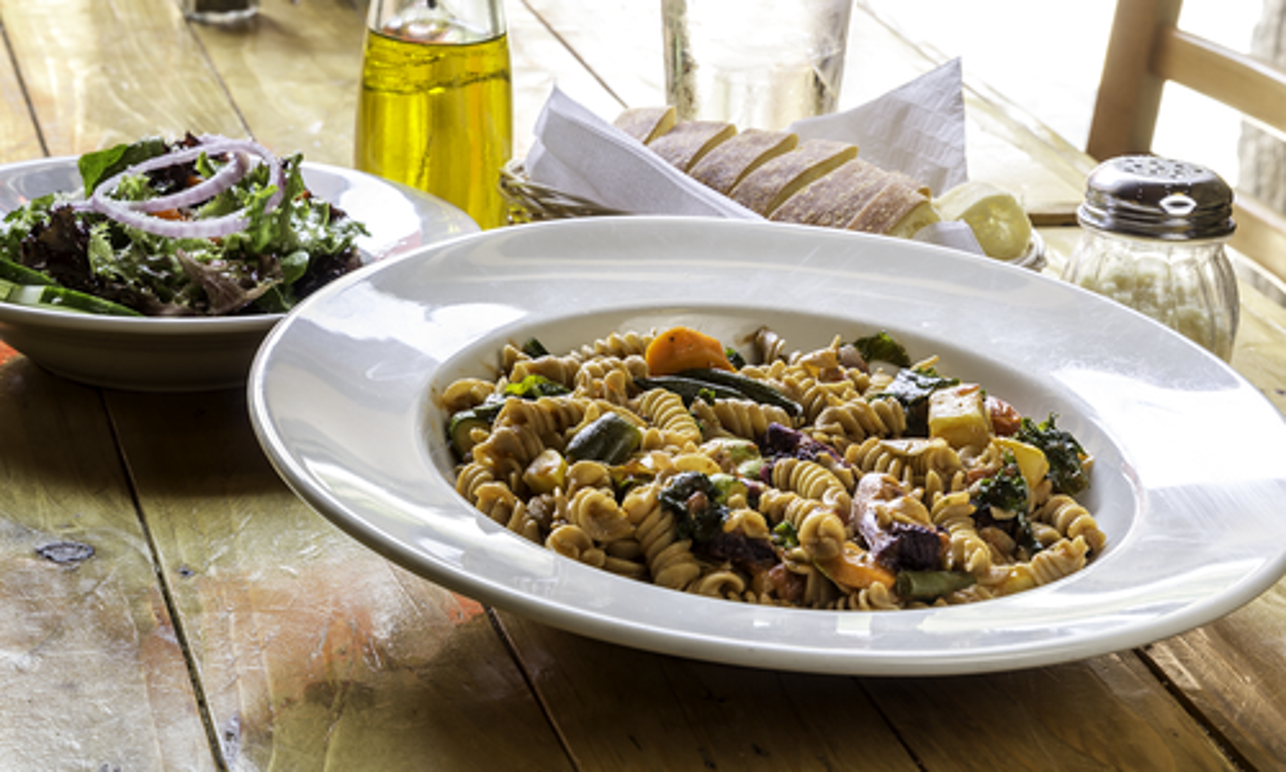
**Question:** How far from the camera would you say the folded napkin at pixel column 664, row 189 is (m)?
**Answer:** 0.859 m

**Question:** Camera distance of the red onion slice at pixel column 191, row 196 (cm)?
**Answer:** 79.3 cm

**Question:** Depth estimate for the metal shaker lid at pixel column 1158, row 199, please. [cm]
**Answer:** 78.3 cm

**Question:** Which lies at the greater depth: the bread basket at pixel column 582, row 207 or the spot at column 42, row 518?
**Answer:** the bread basket at pixel column 582, row 207

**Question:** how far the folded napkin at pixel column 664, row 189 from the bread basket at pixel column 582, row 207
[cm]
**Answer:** 3.7 cm

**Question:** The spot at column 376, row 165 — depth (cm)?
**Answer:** 89.0 cm

